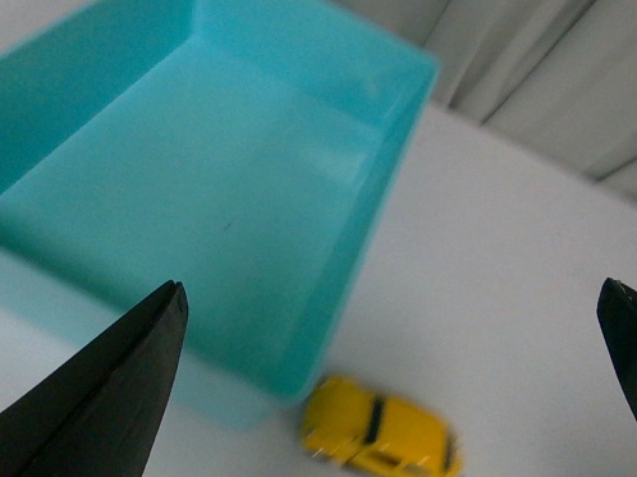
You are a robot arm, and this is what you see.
Query: Report the distance the yellow beetle toy at (380,443) lies ahead of the fingertips along the gripper's heading. Answer in millimeters. A rough figure will do.
Result: 94 mm.
Query: Gripper-frame vertical error to the yellow beetle toy at (380,443) (millimeters)? A rough figure will do.
Result: Down: 201 mm.
